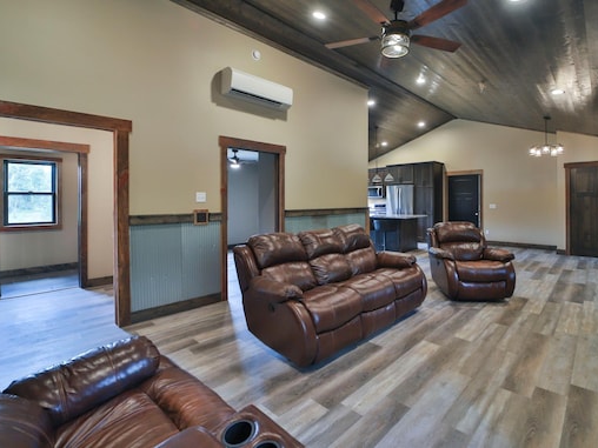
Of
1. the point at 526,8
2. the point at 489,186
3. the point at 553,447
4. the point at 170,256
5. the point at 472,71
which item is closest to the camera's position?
the point at 553,447

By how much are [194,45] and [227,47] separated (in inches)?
17.8

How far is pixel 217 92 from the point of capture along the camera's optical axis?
4.28 m

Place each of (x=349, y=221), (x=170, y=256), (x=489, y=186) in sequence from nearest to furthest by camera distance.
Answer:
(x=170, y=256) < (x=349, y=221) < (x=489, y=186)

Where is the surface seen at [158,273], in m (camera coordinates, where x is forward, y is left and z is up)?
(3.91, 1.63, -0.58)

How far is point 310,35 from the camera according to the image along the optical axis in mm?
4605

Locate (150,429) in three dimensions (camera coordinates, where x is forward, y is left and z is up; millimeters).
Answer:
(1221, 538, -750)

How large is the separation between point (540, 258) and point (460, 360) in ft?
19.3

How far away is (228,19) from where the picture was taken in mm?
4266

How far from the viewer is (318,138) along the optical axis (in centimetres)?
552

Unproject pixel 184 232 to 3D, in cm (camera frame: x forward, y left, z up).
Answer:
(408, 139, -10)

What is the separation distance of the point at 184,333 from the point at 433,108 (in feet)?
25.1

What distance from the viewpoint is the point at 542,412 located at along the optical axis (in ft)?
6.27

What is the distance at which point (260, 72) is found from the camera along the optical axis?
467 centimetres

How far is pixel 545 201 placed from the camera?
7.67m

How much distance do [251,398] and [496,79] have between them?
558 centimetres

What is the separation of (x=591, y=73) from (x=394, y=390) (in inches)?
178

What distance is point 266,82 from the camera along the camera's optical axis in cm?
447

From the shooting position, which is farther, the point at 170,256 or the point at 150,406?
the point at 170,256

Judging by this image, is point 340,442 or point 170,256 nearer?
point 340,442

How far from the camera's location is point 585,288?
4.51 m

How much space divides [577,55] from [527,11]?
112cm

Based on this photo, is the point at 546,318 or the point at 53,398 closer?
the point at 53,398
